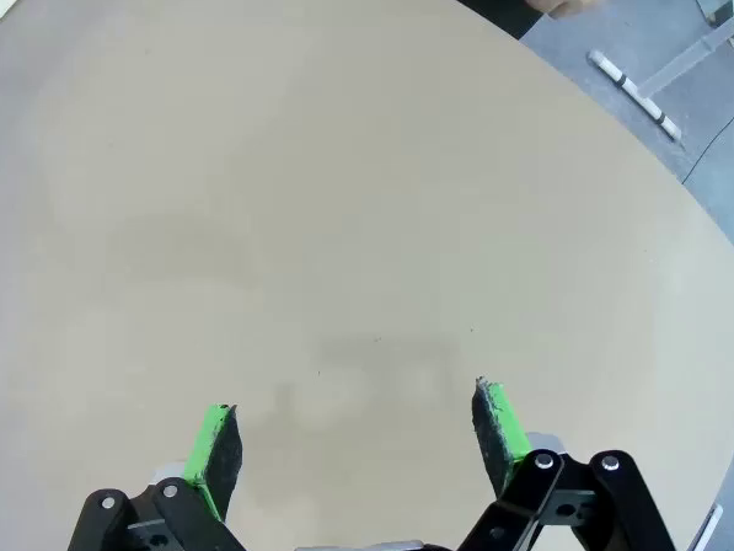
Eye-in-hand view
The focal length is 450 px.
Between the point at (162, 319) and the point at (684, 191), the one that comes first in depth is the point at (162, 319).
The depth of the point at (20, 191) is 23.5cm.
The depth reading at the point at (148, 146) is 25.5cm.
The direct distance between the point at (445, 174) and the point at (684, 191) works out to 24.2cm.
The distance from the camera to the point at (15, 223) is 23.3cm.
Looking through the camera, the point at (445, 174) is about 28.4cm away.
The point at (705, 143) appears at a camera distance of 124.5cm.
